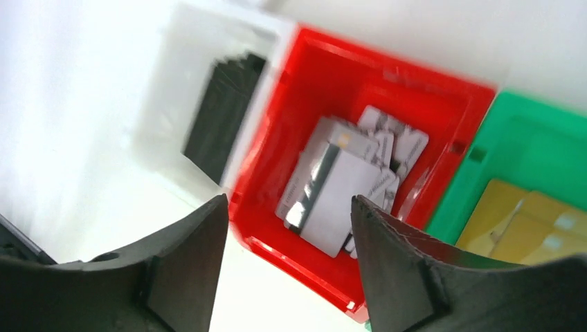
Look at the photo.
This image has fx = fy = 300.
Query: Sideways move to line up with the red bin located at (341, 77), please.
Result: right 0.040 m
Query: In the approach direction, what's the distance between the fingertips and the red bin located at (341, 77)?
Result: 0.117 m
